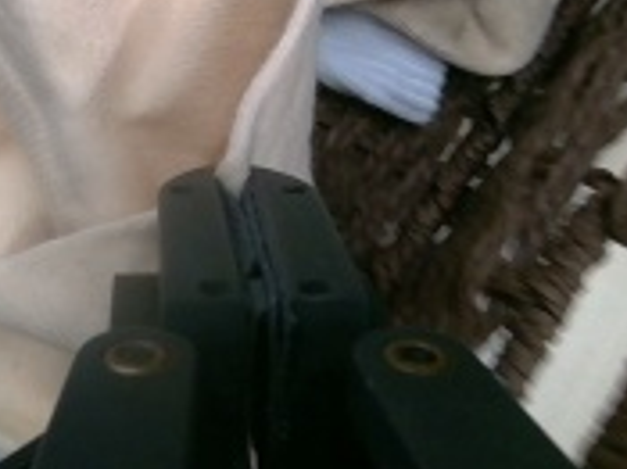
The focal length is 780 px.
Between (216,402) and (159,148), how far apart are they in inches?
2.41

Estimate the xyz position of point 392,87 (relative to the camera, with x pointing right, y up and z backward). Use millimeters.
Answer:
(19, 37, -201)

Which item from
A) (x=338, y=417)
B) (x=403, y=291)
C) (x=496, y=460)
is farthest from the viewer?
(x=403, y=291)

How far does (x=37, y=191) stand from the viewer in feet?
0.505

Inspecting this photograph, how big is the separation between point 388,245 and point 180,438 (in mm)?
153

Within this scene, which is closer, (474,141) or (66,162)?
(66,162)

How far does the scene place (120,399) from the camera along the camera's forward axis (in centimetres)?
6.5

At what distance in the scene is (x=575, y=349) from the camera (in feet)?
0.495

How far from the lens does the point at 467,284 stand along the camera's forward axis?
0.172m

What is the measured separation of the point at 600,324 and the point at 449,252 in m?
0.042

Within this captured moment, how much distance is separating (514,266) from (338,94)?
6.5 centimetres

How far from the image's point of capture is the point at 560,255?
16.3 cm

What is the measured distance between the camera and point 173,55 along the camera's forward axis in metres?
0.119

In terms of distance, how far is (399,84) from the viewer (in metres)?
0.201

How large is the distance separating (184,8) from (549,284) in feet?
0.293

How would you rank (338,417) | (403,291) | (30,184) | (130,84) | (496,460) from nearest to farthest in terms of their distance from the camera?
(496,460) < (338,417) < (130,84) < (30,184) < (403,291)

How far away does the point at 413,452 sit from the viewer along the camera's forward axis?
0.064m

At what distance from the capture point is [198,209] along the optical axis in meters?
0.100

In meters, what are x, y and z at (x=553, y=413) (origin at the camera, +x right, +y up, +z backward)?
(0.040, -0.030, -0.145)

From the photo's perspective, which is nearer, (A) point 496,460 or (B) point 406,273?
(A) point 496,460

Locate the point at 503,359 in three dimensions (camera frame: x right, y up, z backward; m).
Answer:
(0.034, -0.023, -0.157)

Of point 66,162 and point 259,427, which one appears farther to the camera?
point 66,162
